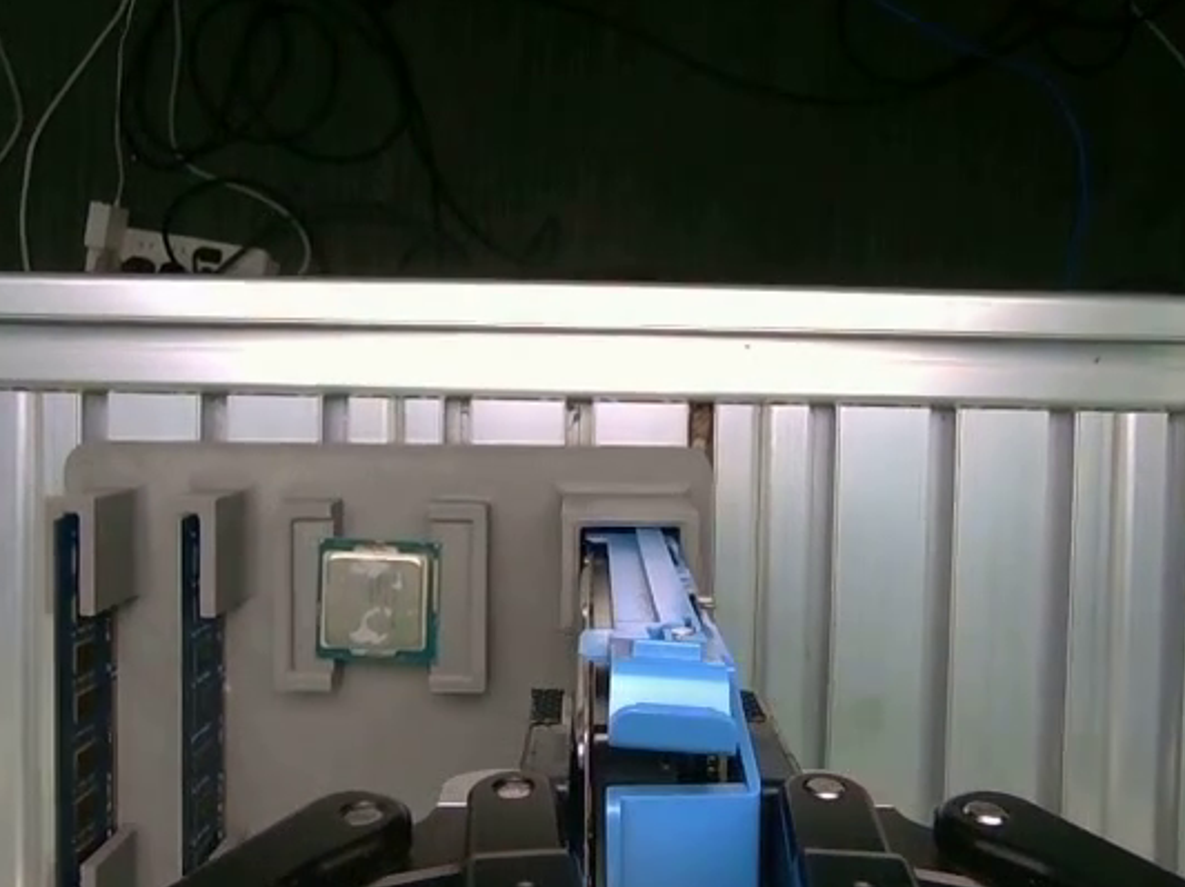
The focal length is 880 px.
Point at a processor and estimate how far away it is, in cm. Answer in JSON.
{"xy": [379, 601], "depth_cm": 26.6}
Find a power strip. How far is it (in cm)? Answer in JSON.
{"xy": [181, 252], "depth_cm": 109.9}
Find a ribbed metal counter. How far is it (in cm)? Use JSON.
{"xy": [1001, 625], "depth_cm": 28.9}
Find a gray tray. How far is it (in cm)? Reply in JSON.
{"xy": [401, 474], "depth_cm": 27.6}
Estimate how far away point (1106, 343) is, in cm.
28.8
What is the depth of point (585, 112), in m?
1.113
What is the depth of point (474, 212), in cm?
111.5
